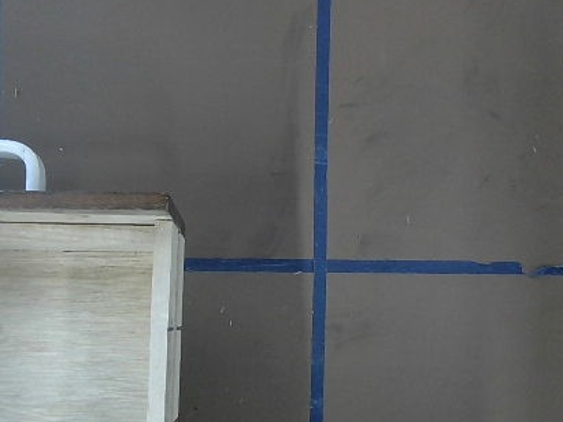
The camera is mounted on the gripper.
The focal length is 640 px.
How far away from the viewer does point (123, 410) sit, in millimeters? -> 354
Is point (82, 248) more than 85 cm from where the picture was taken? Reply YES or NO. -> NO
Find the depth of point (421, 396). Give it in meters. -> 0.48
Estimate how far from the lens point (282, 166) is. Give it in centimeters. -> 48
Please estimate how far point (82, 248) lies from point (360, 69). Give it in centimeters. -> 24
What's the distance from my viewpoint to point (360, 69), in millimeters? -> 482
